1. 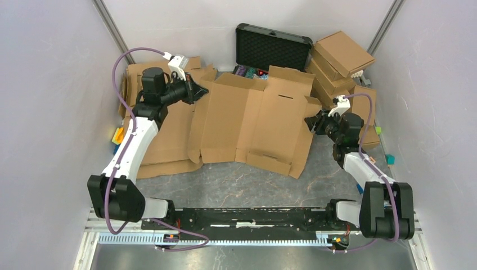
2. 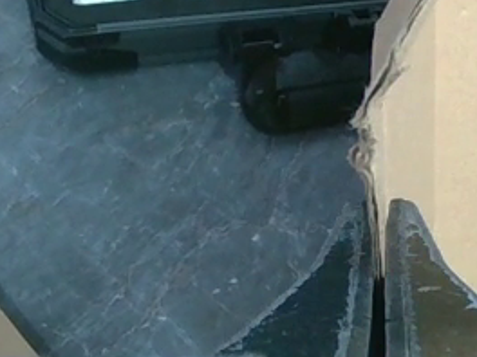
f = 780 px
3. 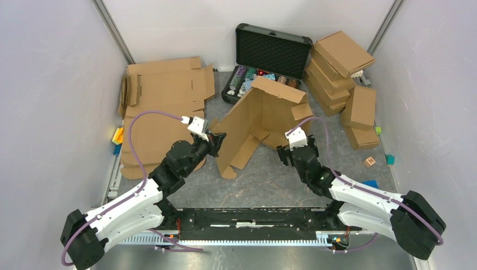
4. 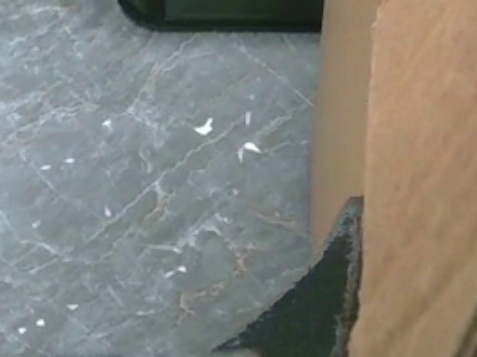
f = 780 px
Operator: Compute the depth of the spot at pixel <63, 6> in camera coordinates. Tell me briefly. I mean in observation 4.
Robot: The depth is 42.7 cm.
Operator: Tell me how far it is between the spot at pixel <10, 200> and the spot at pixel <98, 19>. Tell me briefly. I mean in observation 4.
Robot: Looks like 11.1 cm.
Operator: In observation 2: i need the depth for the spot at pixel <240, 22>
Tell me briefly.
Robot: 40.7 cm, roughly.
